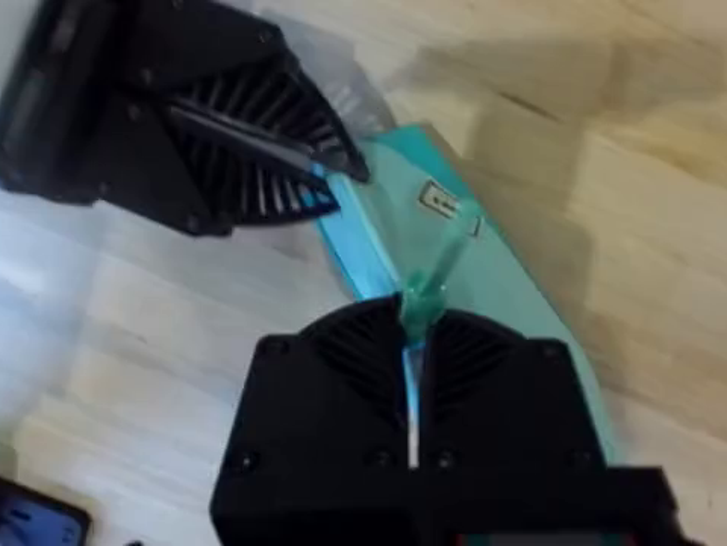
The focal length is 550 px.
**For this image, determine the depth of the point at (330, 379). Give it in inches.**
6.1 inches.

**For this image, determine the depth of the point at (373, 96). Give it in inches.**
12.1 inches.

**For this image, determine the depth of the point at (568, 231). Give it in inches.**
12.3 inches.

